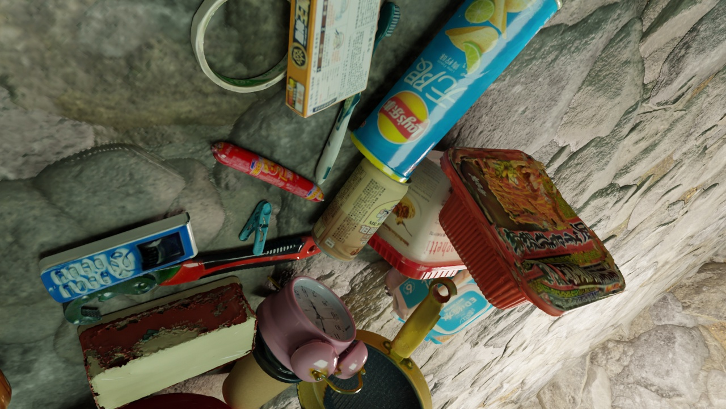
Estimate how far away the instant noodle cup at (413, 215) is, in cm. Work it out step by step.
Edges: (432, 150), (431, 278)
Actual span across the view ≈ 14.8 cm
Apparent span = √((432 − 431)² + (278 − 150)²) = 128 px
Focal length ≈ 520 px
Distance = focal length × actual span ÷ apparent span = 520 × 14.8 ÷ 128 = 60.1 cm
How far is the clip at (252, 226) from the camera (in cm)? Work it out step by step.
Edges: (265, 200), (253, 254)
Actual span across the view ≈ 5.7 cm
Apparent span = √((265 − 253)² + (254 − 200)²) = 55 px
Distance = focal length × actual span ÷ apparent span = 520 × 5.7 ÷ 55 = 53.9 cm
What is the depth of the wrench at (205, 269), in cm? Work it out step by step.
Edges: (63, 315), (312, 238)
Actual span across the view ≈ 26.9 cm
Apparent span = √((312 − 63)² + (315 − 238)²) = 261 px
Distance = focal length × actual span ÷ apparent span = 520 × 26.9 ÷ 261 = 53.6 cm
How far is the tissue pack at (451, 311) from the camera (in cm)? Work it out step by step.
Edges: (392, 307), (493, 307)
Actual span across the view ≈ 13.2 cm
Apparent span = 493 − 392 = 101 px
Distance = focal length × actual span ÷ apparent span = 520 × 13.2 ÷ 101 = 68.0 cm
